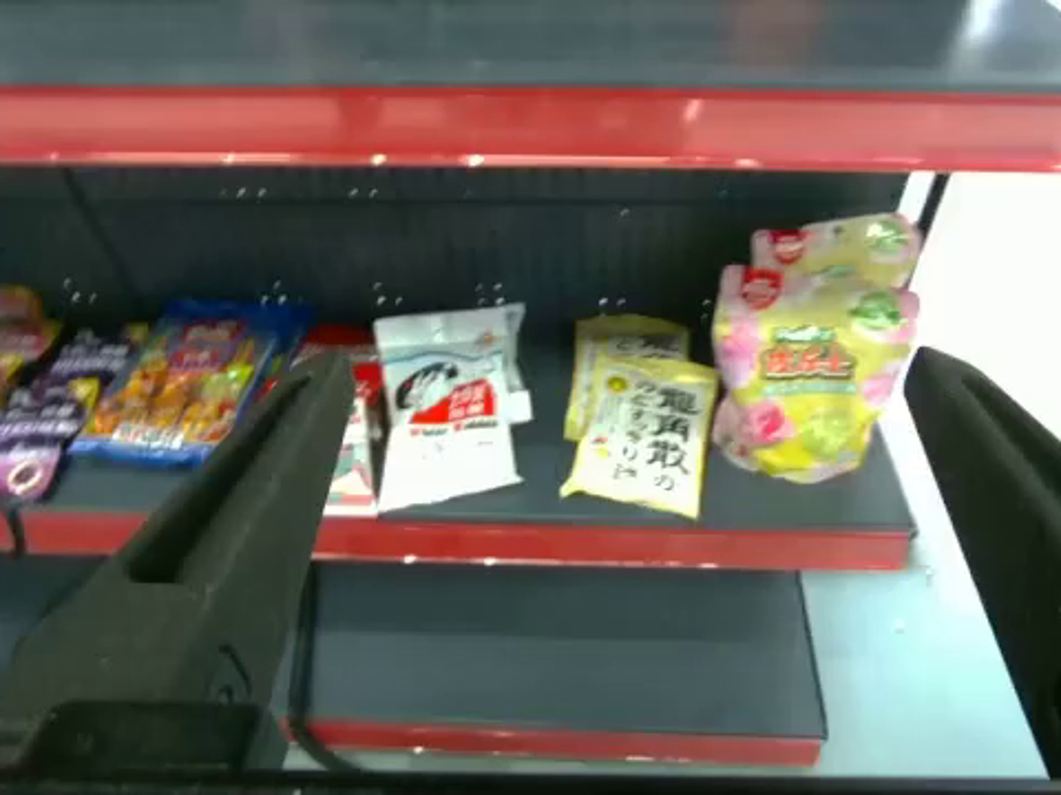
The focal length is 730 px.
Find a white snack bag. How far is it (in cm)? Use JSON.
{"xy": [447, 356], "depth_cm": 79.4}
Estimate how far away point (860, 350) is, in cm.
65.0
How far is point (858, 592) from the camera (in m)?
1.243
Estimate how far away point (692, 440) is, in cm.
74.8
